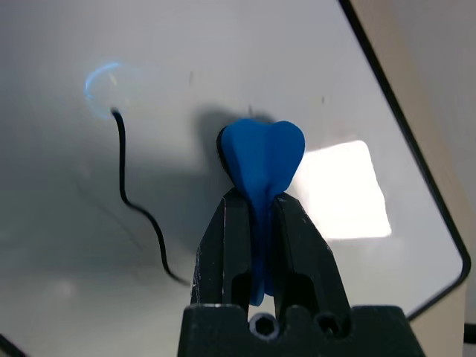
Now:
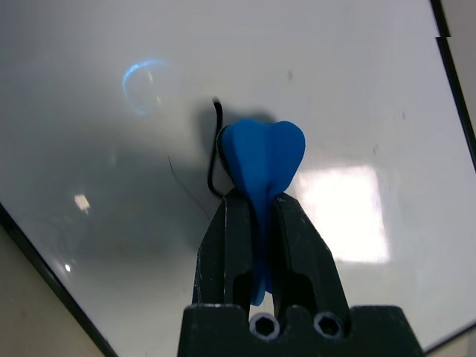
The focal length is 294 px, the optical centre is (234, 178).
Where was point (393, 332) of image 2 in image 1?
on the gripper
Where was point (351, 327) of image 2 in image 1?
on the gripper
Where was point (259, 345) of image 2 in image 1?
on the gripper
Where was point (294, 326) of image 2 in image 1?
on the gripper
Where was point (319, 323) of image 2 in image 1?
on the gripper
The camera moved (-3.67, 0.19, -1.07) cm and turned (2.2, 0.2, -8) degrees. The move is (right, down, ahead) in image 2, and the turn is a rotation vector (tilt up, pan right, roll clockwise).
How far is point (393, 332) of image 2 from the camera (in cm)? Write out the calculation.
Match in image 1: it moves with the camera, so can't triangulate
Estimated depth ≈ 6.1 cm
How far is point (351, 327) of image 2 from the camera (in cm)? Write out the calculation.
Match in image 1: it moves with the camera, so can't triangulate
Estimated depth ≈ 6.1 cm
